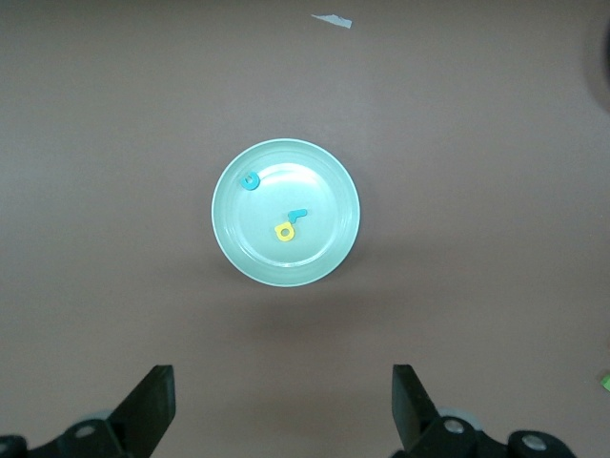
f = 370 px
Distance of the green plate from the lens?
515 mm or so.
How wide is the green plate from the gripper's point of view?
Roughly 198 mm.
